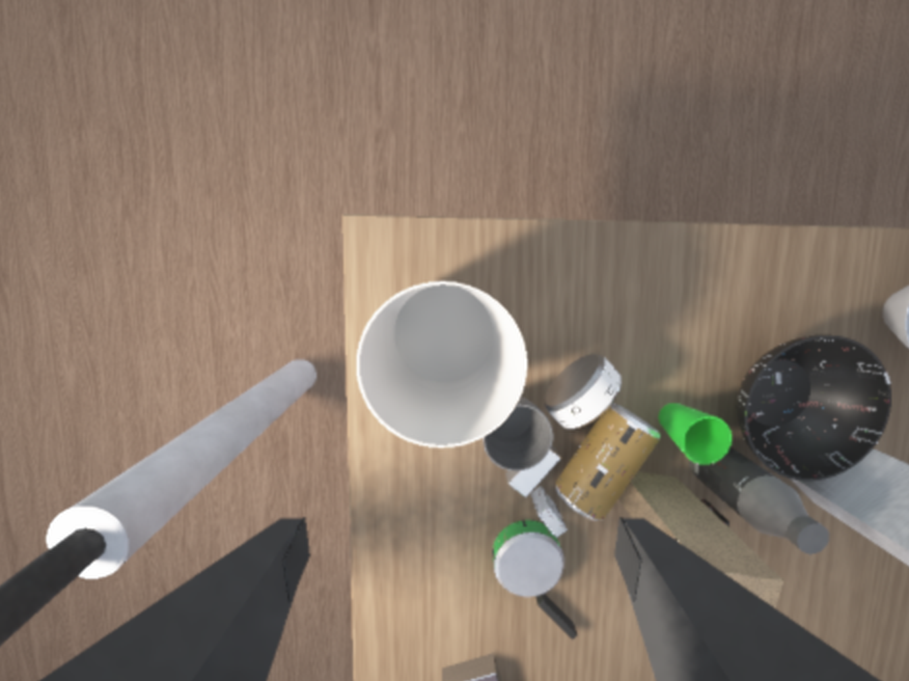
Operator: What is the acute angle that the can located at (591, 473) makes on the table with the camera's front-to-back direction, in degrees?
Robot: 36 deg.
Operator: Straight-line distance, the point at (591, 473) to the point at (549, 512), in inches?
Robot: 2.6 in.
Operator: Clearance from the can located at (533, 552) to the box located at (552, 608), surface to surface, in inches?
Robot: 0.7 in.
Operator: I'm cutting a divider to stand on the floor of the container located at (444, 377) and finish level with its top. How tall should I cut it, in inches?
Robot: 6.3 in.
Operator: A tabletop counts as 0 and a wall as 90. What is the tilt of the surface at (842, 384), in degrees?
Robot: 53 deg.
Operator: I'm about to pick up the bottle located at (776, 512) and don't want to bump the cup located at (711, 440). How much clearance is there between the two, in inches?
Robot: 1.0 in.
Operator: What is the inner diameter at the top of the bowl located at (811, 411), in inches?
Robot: 6.3 in.
